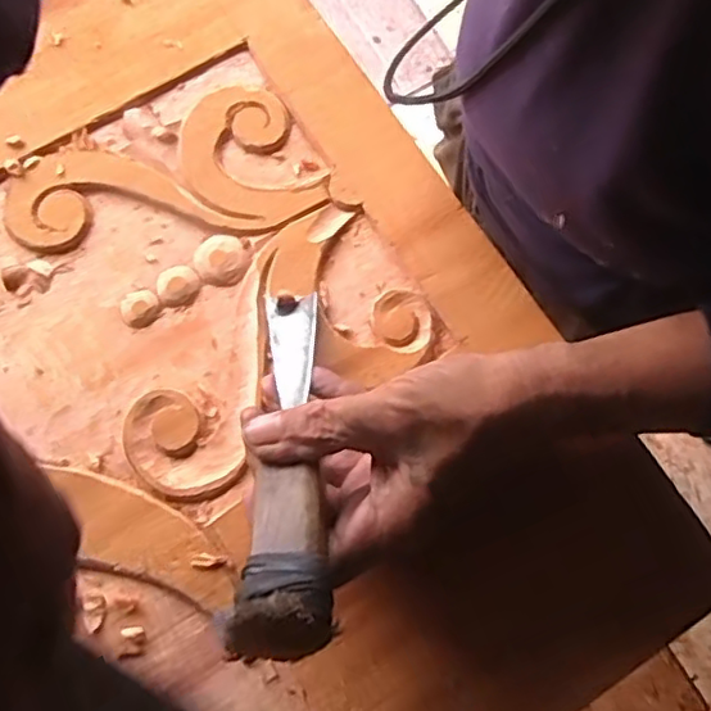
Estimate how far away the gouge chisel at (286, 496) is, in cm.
34.2
